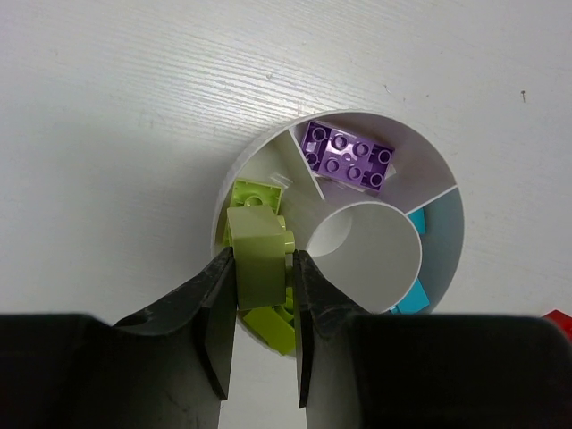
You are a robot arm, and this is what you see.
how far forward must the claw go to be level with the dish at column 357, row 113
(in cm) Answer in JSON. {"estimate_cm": 7.8}
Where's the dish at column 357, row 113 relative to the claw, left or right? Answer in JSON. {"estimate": "right"}
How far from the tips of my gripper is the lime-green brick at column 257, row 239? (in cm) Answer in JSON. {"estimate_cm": 1.6}
